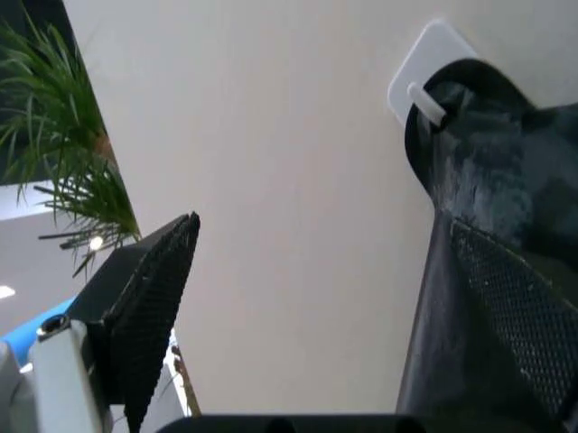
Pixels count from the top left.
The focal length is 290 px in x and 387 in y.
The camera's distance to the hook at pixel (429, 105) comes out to 16.3 cm.
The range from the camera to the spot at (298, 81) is 27.8 cm.
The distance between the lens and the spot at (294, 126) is 29.0 cm.
